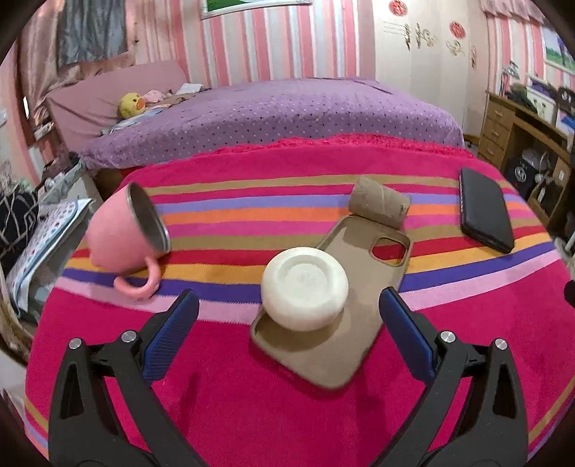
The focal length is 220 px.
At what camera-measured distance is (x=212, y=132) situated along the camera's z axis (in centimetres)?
82.0

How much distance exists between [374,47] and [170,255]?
2.402m

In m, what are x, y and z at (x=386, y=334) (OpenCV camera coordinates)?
(0.067, 0.072, 0.129)

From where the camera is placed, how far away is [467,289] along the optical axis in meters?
0.140

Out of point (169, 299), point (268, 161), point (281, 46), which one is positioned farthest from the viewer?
point (281, 46)

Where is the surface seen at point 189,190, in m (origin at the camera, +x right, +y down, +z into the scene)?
(-0.127, -0.049, 0.264)

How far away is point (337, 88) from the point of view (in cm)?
110.4

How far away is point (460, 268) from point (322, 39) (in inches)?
111.39

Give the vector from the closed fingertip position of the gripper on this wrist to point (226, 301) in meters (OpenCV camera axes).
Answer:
(-0.047, 0.021, 0.028)

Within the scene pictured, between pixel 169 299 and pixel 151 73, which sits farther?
pixel 151 73

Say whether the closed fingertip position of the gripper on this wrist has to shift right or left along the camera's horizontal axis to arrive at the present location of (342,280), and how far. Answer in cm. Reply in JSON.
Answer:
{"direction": "right", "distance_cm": 3.7}

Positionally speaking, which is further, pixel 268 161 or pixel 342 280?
pixel 268 161

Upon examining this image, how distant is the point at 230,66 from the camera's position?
6.964 ft

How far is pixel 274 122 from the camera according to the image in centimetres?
79.3

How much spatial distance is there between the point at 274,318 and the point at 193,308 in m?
0.053

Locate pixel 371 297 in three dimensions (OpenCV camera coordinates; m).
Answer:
(0.061, 0.051, 0.150)

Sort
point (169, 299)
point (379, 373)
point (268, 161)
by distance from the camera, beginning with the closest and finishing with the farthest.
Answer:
point (379, 373) < point (169, 299) < point (268, 161)

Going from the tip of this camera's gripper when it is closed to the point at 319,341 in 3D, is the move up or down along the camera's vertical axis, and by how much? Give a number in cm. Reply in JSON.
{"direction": "down", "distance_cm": 3.8}

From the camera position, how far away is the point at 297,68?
2145 mm

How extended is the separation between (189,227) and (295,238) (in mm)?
113

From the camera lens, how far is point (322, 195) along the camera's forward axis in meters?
0.241

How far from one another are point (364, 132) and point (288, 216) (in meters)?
0.750

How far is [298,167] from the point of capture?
27.8 centimetres

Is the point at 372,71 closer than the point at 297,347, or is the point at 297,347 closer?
the point at 297,347

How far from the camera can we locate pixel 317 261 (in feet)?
0.502

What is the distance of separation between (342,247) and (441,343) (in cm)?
13.5

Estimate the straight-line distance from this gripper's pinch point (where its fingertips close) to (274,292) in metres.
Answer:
0.011
